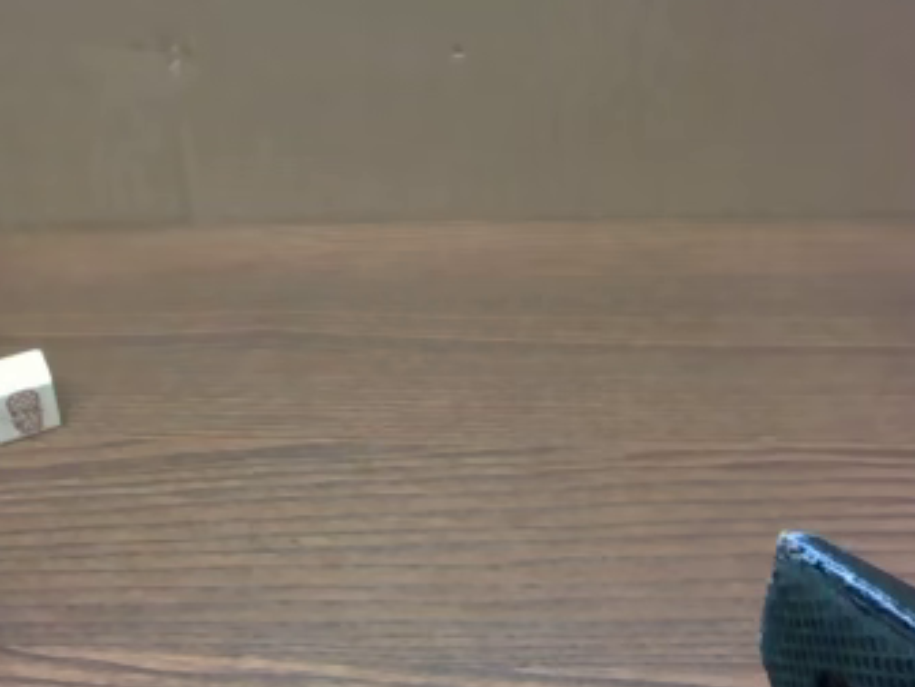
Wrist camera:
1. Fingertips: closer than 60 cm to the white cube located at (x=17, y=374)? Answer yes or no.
yes
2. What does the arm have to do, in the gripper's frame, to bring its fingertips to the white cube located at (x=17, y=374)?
15.3 cm to the left / 15.6 cm down / 28.9 cm forward
